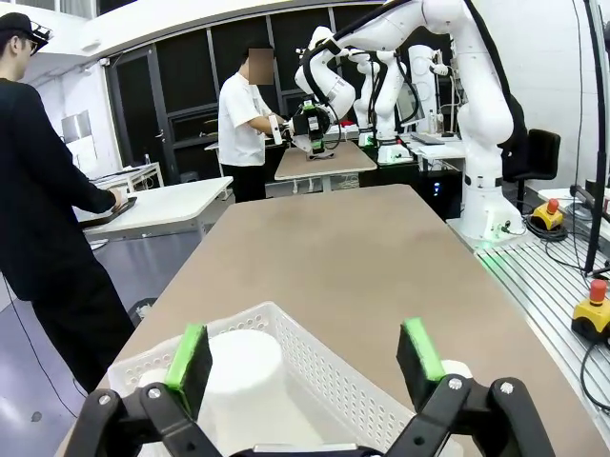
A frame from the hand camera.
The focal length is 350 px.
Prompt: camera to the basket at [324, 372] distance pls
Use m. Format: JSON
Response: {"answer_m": 0.32}

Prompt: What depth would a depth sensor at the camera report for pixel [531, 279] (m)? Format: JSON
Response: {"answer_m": 0.71}

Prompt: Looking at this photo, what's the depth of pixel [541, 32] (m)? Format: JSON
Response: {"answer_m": 2.36}

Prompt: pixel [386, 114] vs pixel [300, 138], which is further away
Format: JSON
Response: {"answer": "pixel [386, 114]"}

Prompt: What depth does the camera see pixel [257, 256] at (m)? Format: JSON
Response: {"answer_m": 0.71}

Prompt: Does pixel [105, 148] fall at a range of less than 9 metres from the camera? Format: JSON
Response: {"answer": true}

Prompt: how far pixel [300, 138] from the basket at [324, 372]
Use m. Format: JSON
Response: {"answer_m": 0.63}

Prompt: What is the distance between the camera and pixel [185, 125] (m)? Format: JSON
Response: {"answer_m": 4.42}

